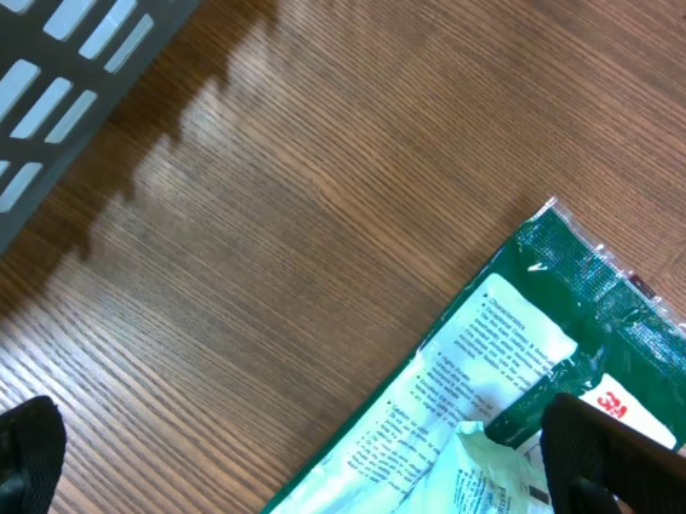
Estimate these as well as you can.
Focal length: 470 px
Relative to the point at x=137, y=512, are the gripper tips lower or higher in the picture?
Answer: Higher.
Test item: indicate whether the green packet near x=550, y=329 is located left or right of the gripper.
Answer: Right.
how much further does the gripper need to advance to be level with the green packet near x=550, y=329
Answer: 0.113 m.
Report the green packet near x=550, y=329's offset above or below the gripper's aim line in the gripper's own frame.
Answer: Down by 0.056 m.
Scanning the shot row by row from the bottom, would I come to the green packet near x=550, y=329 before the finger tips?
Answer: No.
